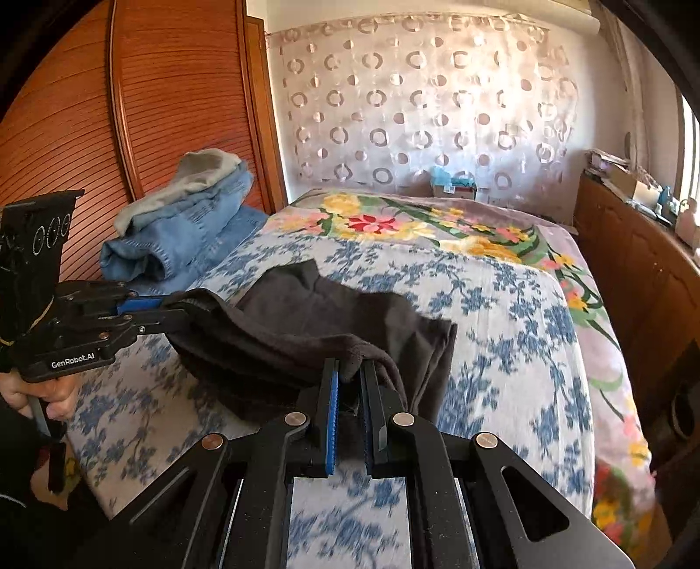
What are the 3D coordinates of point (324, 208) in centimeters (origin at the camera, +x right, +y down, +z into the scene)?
(-10.7, -43.9, 124.6)

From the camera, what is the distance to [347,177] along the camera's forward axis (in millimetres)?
2065

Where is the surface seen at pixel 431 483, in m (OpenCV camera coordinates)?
(0.019, 0.041, 0.050)

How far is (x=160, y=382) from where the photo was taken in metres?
0.238

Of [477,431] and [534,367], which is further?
[534,367]

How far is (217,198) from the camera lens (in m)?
0.364

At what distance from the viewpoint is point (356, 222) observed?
1.127 m

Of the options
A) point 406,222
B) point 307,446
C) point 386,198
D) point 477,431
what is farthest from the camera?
point 386,198

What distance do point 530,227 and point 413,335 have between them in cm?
116.5

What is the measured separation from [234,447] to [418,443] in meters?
0.051

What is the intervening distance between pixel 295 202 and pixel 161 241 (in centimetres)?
118.1

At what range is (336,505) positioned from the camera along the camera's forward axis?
0.148 m

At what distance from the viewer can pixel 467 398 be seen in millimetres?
199

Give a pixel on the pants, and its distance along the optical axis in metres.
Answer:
(315, 324), 0.260 metres

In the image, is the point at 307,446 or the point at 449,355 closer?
the point at 307,446

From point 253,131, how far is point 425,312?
1285mm

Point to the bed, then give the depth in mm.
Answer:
[525, 328], 250 mm

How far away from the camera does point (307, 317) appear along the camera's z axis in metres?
0.268

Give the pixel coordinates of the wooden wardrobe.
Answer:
(131, 110)

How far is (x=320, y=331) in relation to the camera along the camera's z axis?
25.2cm
